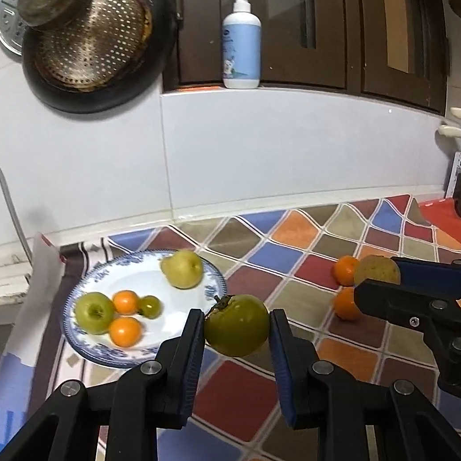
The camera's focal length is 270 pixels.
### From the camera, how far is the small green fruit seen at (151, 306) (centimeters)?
30.5cm

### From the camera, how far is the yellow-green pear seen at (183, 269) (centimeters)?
33.7cm

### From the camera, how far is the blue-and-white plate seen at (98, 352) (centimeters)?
25.1cm

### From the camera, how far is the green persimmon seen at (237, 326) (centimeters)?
11.1cm

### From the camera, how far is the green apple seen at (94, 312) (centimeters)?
27.0cm

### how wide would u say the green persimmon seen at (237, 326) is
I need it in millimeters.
28mm

